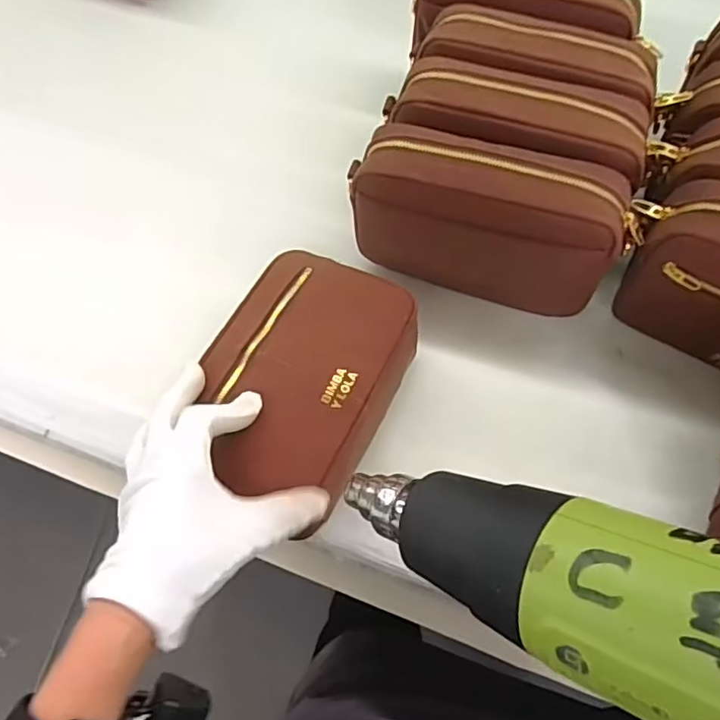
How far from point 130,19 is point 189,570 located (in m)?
0.68

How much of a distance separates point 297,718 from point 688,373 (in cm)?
43.8

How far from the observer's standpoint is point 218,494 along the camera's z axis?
333 mm

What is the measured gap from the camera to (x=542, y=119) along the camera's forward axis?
1.389 ft

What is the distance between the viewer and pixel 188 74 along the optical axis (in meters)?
0.72

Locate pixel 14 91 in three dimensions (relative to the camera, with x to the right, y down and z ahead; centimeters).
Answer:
(-37.6, -29.2, 65.3)

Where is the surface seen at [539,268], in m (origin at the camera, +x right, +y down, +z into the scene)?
(0.127, -0.064, 0.420)

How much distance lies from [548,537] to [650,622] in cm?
4.6

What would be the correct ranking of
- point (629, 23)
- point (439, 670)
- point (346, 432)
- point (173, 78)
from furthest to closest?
point (173, 78) → point (439, 670) → point (629, 23) → point (346, 432)

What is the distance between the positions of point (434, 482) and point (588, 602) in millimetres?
96

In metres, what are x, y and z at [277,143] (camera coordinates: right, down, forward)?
(-0.101, -0.263, 0.731)

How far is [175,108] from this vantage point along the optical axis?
2.349ft

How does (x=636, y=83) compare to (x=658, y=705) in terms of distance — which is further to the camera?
(x=636, y=83)

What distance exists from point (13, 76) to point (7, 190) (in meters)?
0.14

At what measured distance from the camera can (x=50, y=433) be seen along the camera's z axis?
0.45 meters

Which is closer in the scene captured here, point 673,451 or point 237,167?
point 673,451

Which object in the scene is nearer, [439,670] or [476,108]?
[476,108]

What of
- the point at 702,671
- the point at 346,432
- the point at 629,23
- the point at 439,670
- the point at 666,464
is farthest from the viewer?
the point at 439,670

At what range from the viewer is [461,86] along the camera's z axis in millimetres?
437

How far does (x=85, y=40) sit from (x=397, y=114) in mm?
460

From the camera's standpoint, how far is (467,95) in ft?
1.43

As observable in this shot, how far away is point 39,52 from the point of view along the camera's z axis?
2.220ft

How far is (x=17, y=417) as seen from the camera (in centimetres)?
45.5
